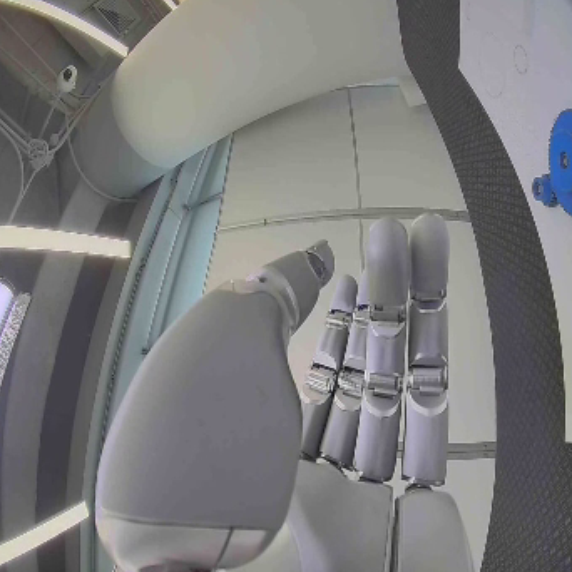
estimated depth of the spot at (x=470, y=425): 2 feet
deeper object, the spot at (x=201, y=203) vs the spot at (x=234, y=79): The spot at (x=201, y=203)
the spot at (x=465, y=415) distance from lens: 2 feet
